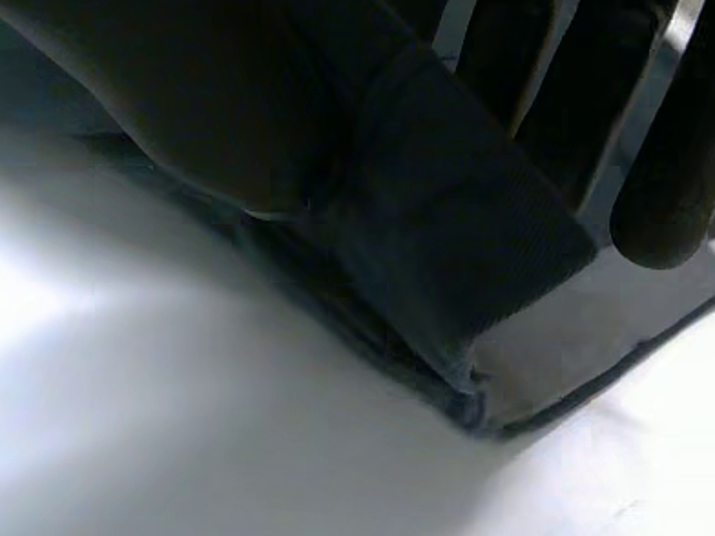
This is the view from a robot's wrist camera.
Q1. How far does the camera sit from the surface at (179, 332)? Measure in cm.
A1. 16.9

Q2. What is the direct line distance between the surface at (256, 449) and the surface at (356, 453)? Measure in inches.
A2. 0.9

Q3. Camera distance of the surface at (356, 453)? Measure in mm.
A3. 166

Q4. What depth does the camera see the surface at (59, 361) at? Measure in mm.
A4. 155

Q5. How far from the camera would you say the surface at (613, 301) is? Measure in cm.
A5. 24.9

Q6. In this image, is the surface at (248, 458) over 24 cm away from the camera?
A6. nope

